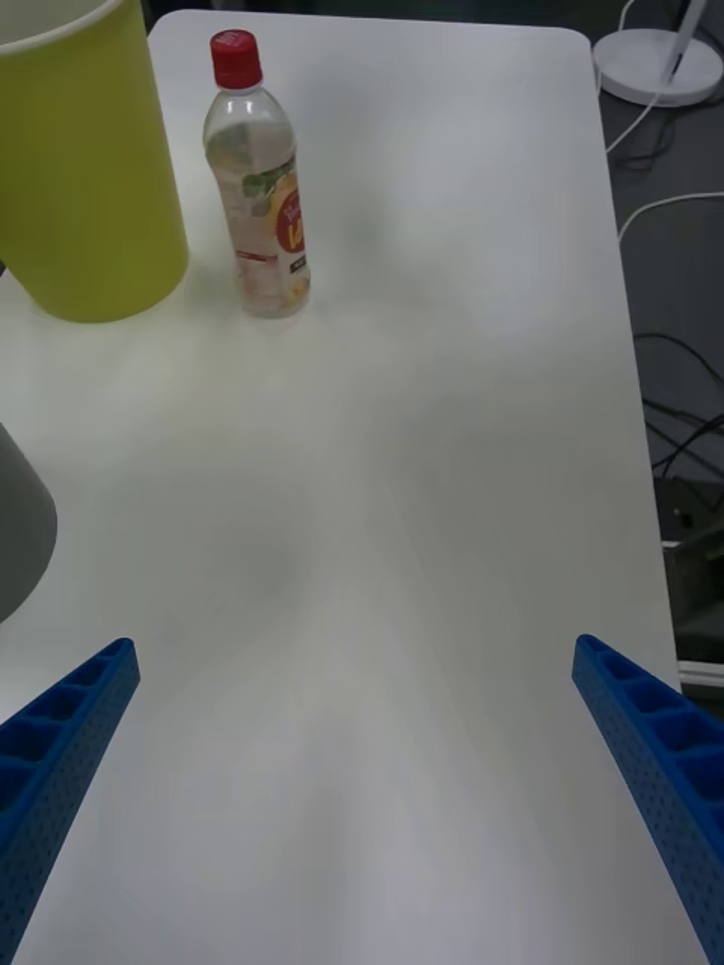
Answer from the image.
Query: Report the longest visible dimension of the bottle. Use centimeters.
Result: 20.9 centimetres.
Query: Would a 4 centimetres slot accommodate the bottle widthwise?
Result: No.
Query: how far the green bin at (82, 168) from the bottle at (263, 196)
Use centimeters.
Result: 12.7 centimetres.
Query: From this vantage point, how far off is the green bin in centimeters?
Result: 41.6 centimetres.
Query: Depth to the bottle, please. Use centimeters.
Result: 43.3 centimetres.
